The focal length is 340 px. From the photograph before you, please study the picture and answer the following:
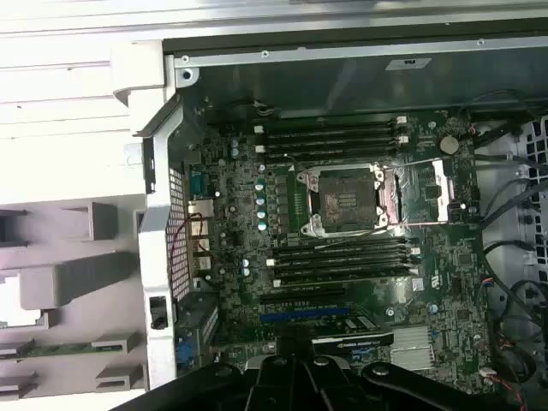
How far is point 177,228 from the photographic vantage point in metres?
0.283

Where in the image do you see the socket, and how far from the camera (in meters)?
(347, 200), 0.358 meters

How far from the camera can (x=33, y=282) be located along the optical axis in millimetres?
225

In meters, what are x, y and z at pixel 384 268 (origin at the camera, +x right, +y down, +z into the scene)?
(0.117, 0.062, 0.356)

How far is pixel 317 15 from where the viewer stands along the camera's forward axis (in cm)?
38.5

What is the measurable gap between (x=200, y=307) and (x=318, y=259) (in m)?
0.130

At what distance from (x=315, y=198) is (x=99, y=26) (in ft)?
1.020

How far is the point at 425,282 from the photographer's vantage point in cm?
36.0

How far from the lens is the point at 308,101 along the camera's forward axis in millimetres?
317

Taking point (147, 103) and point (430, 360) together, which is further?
point (430, 360)

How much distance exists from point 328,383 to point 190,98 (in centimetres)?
19.8

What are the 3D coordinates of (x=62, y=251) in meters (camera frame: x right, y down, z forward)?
(-0.228, 0.045, 0.362)

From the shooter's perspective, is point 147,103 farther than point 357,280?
No

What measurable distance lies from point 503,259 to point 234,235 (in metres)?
0.299

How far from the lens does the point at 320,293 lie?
356mm

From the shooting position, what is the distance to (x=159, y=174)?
0.727ft

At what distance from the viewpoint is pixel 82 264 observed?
0.885 feet

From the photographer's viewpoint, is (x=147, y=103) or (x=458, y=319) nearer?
(x=147, y=103)
